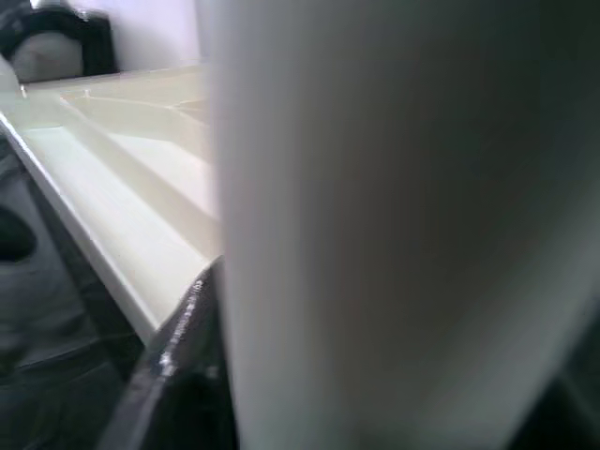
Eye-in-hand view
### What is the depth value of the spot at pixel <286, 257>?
53 mm

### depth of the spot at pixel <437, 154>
45 mm

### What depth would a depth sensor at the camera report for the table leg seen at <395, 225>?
48 mm

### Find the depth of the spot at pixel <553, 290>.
56 mm

